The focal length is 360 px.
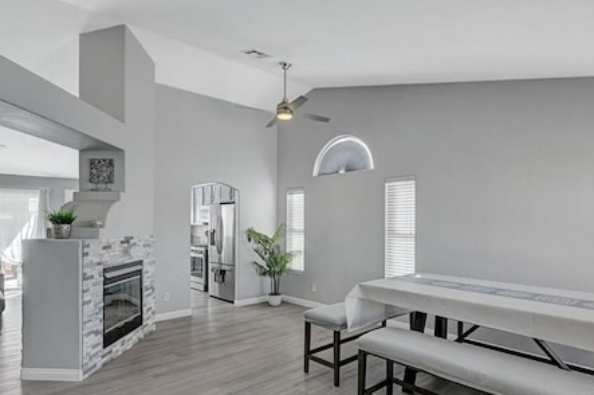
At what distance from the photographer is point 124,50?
3952mm

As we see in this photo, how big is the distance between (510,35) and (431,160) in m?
1.91

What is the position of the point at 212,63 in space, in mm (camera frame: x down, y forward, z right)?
(-1752, 4848, -1137)

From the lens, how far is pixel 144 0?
3.14 meters

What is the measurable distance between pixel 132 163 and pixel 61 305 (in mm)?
1743

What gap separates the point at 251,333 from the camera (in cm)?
461

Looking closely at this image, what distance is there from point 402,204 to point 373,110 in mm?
1422

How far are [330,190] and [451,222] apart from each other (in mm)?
1949

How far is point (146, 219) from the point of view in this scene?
4.48m

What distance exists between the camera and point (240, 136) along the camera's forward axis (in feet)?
20.5

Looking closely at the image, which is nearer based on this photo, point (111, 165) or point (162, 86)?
point (111, 165)

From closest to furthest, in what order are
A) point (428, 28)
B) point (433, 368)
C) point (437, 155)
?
point (433, 368) → point (428, 28) → point (437, 155)

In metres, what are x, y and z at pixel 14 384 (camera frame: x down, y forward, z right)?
(1.71, 3.02, -2.58)

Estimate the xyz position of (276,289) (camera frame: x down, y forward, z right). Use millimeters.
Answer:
(1644, 6230, -370)

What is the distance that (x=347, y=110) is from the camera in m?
5.61

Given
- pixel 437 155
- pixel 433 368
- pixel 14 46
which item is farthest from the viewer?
pixel 437 155

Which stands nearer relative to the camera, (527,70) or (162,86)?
(527,70)

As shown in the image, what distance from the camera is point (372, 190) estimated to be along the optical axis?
5236 millimetres

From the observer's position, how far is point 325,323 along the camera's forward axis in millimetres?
3323

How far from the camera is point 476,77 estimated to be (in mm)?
4124

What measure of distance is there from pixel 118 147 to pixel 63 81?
65.3 inches

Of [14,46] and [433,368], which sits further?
[14,46]

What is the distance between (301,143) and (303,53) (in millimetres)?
2464
